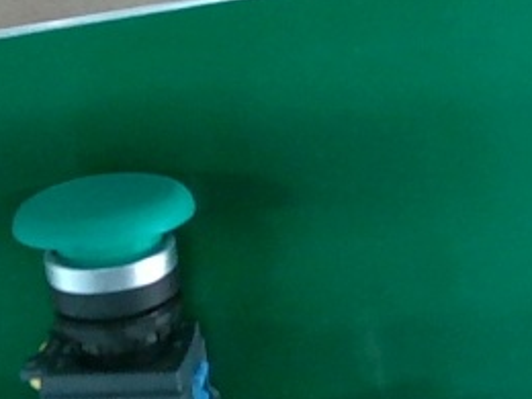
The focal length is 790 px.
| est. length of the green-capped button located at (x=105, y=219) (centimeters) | 4.1 |
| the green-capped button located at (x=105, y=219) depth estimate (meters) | 0.177 |
